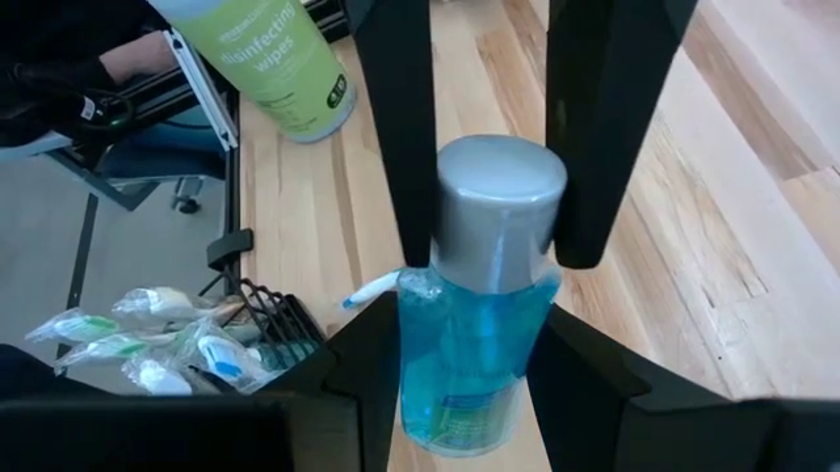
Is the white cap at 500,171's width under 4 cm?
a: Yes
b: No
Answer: a
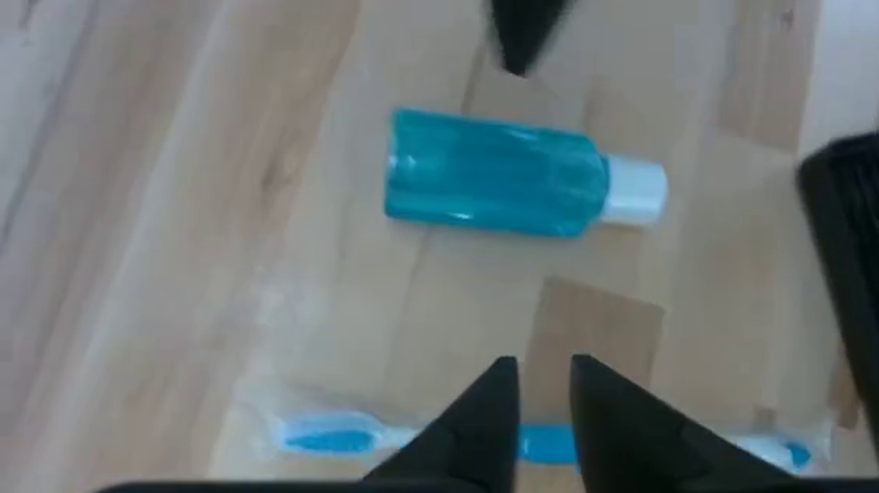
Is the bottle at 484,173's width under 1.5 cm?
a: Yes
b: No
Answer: b
